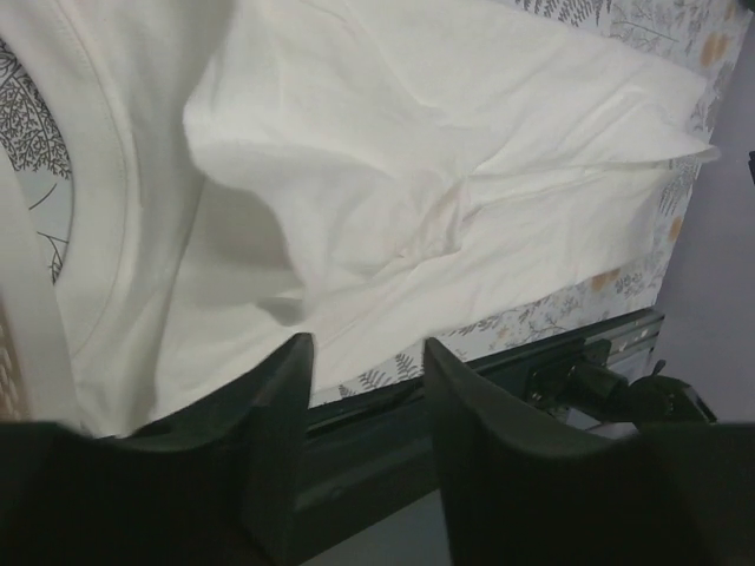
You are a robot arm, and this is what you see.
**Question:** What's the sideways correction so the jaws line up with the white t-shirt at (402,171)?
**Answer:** Right: 0.9 in

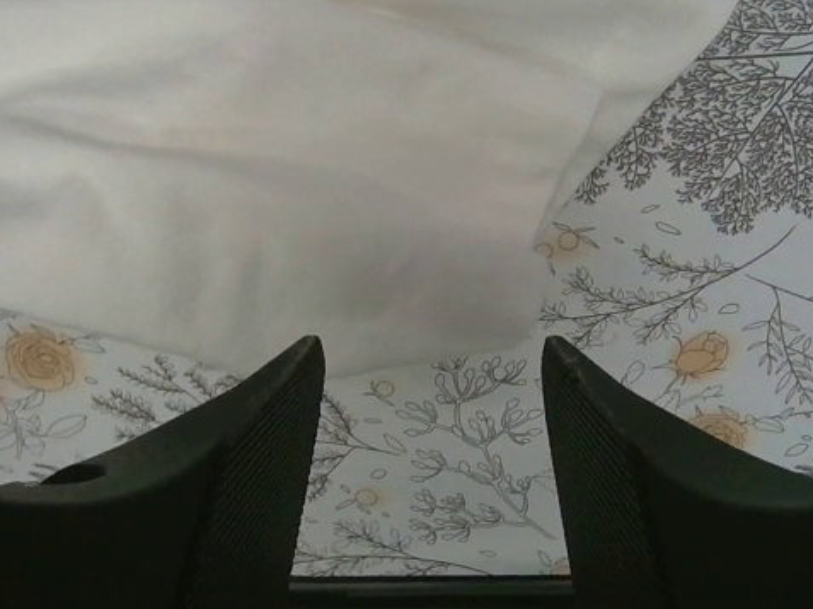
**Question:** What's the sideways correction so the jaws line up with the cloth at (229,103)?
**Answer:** Left: 2.3 in

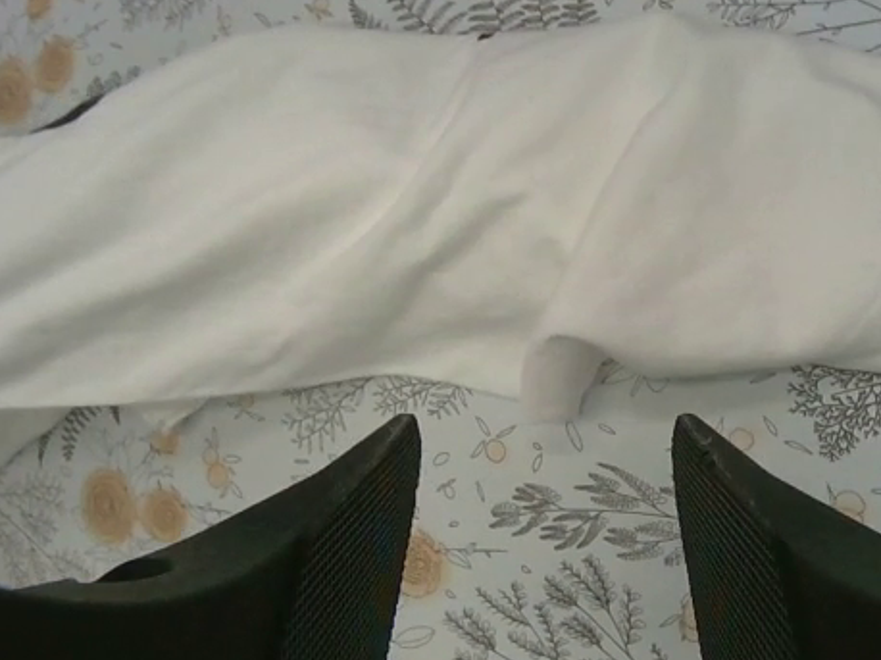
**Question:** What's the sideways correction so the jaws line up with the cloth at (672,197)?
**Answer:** Right: 1.6 in

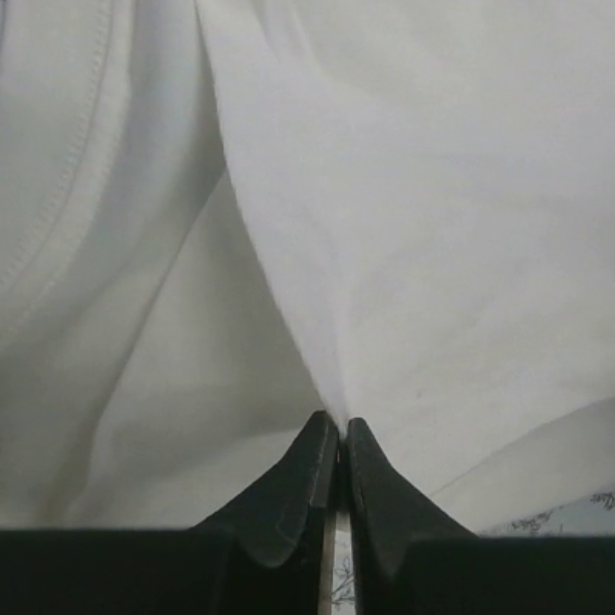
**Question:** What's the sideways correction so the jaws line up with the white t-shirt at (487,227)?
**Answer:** Right: 1.8 in

